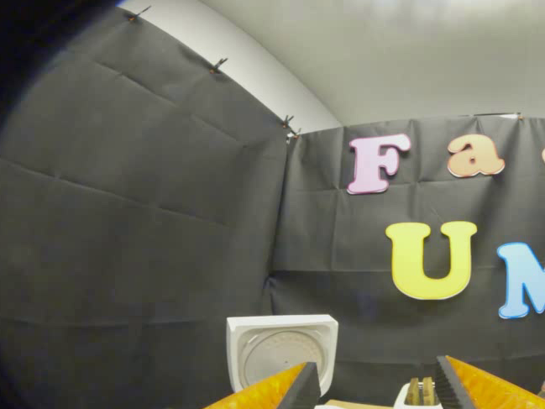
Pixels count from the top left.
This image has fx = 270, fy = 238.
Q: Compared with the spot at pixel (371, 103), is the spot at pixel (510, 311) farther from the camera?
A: No.
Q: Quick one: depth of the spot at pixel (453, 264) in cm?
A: 75.7 cm.
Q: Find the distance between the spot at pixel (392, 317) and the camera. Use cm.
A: 80.6 cm.
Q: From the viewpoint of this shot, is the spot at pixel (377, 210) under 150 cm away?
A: Yes.
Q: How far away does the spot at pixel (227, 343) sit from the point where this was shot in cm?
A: 43.6 cm.
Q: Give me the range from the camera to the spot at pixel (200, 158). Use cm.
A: 104.2 cm.
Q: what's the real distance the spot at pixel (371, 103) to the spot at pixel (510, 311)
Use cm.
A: 333.4 cm.
